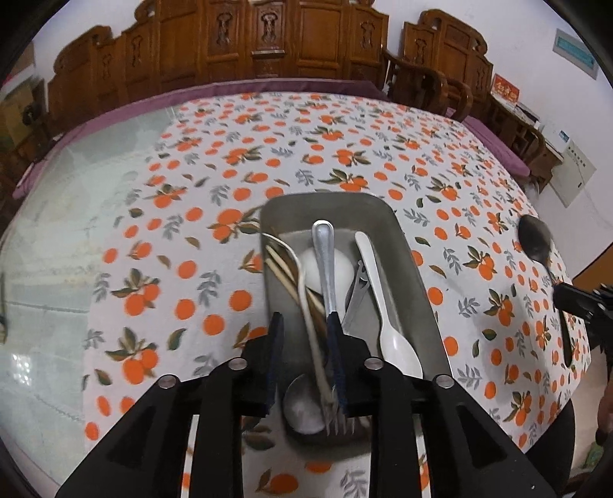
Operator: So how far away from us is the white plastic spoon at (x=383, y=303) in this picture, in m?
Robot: Roughly 0.201 m from the viewpoint.
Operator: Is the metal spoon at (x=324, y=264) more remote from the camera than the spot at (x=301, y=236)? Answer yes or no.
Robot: No
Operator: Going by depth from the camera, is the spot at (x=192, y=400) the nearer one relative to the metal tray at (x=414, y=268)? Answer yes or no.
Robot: Yes
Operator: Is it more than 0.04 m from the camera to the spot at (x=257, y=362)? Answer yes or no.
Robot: Yes
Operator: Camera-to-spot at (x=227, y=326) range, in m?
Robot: Roughly 0.191 m from the viewpoint.
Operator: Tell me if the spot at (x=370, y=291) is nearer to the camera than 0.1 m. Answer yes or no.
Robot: No
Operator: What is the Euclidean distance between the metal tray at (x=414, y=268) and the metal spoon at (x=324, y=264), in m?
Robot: Just about 0.076 m.
